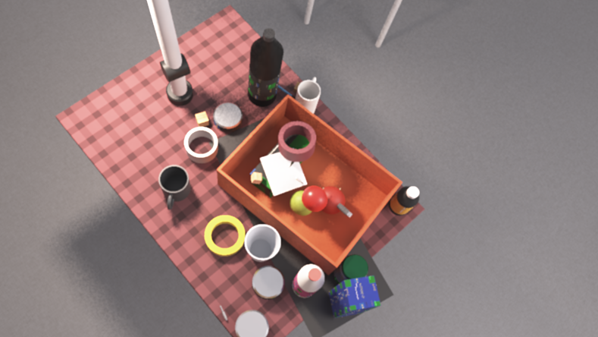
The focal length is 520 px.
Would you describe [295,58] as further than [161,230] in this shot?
Yes

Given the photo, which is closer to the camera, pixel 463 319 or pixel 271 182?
pixel 271 182

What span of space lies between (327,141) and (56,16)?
1712 mm

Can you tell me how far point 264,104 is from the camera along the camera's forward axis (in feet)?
5.10

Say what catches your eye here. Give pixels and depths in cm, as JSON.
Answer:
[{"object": "can", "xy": [267, 282], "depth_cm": 135.0}, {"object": "mug", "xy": [308, 92], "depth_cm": 155.5}]

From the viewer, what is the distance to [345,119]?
8.098 ft

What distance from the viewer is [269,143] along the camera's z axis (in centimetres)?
152.7

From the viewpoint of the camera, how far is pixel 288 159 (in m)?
1.41

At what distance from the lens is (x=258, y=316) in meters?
1.32

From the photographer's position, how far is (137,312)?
2045mm

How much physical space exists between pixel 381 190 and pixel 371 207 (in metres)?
0.06

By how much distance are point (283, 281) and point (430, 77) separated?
161.5 cm

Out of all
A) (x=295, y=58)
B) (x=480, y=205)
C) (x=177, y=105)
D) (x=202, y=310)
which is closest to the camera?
(x=177, y=105)

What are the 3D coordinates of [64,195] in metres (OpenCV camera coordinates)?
(-0.998, 0.114, 2.173)

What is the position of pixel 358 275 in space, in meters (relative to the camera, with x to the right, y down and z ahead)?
(0.151, 0.272, 1.311)

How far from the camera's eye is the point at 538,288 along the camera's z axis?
2.29 metres

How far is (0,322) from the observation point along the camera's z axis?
1.97 metres

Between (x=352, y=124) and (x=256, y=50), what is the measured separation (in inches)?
46.60
